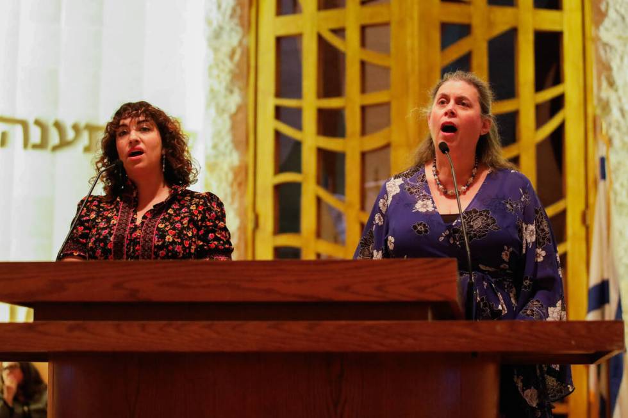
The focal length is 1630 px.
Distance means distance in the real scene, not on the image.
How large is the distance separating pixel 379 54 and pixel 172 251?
3.10 m

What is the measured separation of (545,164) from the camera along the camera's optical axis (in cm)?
777

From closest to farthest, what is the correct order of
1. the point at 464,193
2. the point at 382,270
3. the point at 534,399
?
1. the point at 382,270
2. the point at 534,399
3. the point at 464,193

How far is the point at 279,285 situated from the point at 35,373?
5057 mm

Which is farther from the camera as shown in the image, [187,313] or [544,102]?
[544,102]

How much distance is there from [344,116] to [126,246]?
3.19m

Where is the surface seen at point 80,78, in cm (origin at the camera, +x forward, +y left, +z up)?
(845, 121, 68)

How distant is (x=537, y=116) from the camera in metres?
7.82

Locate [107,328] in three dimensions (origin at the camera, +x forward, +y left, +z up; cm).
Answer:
(290, 37, -21)

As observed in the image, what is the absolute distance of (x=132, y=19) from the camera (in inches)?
335

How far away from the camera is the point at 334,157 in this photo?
26.3 feet

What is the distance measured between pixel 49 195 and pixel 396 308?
5656mm

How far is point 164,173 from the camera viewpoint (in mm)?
5360

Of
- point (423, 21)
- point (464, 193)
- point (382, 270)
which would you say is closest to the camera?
point (382, 270)

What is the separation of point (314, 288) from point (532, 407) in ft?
4.18

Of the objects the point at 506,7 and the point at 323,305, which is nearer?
the point at 323,305

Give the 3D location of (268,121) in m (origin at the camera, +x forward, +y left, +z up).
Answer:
(8.11, 0.22, 0.43)

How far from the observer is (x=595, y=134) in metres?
7.59

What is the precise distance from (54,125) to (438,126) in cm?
401

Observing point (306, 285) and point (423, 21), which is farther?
point (423, 21)

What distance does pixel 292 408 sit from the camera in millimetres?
2930

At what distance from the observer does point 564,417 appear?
24.4 ft

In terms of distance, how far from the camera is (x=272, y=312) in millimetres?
3005
